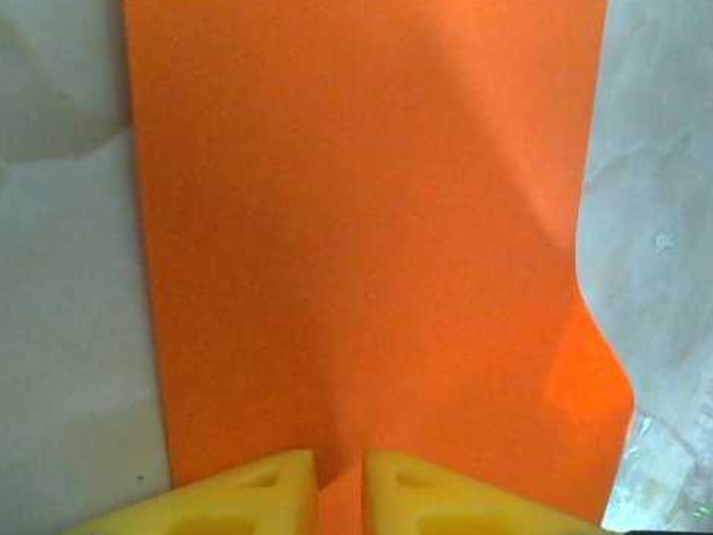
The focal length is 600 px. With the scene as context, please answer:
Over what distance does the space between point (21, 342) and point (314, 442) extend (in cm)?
4.8

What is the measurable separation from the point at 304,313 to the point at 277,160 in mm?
22

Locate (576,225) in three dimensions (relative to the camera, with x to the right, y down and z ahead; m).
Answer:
(0.048, -0.009, 0.132)

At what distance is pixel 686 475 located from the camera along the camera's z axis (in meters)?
0.269

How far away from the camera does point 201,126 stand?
0.065 meters

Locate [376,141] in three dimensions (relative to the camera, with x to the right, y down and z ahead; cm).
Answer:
(0.3, -1.8, 8.4)

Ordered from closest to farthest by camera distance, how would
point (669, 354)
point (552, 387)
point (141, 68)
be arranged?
point (141, 68) < point (552, 387) < point (669, 354)

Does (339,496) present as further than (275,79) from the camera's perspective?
Yes

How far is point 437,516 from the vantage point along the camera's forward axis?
0.072m

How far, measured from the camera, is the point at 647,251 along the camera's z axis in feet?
0.545

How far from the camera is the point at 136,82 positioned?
0.059m

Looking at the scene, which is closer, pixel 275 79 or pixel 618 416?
pixel 275 79

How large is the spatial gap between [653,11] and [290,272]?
10.6 cm

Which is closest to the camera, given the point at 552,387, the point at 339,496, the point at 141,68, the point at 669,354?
the point at 141,68

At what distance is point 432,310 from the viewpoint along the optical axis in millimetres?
104

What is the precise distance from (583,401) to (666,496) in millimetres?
133

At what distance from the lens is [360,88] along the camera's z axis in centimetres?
7.9

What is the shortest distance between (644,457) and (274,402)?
184 mm

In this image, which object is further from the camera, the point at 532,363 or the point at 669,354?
the point at 669,354

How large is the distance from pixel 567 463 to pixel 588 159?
8.5 cm

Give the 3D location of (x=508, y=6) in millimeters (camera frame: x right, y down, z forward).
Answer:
(24, -42, 96)

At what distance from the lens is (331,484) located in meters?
0.098

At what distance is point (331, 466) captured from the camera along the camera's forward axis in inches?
3.81
